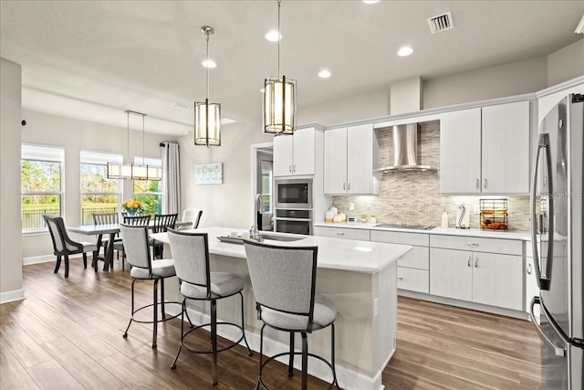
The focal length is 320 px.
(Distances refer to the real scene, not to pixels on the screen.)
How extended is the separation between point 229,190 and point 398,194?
154 inches

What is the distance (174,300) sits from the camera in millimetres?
3381

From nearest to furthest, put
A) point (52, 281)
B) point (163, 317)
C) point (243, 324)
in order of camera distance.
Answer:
point (243, 324) → point (163, 317) → point (52, 281)

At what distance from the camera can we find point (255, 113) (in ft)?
20.0

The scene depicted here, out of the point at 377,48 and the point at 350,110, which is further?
the point at 350,110

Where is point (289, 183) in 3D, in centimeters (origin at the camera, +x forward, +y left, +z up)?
(512, 4, 19)

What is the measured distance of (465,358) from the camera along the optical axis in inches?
99.7

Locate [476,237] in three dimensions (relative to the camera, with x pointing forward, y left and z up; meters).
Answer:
(3.50, -2.05, -0.47)

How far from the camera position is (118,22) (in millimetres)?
2924

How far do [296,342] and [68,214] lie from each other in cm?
617

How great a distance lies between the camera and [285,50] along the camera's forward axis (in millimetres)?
3506

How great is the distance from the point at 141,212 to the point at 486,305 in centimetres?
587

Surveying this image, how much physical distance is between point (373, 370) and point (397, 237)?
86.2 inches

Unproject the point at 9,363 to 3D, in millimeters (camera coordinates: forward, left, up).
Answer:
(2463, 2201, -1308)

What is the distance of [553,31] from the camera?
3.07 metres

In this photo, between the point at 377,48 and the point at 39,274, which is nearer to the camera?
the point at 377,48

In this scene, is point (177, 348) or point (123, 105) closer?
point (177, 348)

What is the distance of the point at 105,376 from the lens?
2271 mm

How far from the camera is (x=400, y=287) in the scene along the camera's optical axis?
4047mm

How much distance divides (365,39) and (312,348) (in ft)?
9.64

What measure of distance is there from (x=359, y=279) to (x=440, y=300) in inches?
88.8

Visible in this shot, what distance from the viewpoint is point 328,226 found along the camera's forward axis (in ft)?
15.3

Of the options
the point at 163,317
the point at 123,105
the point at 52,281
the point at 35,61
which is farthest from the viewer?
the point at 123,105
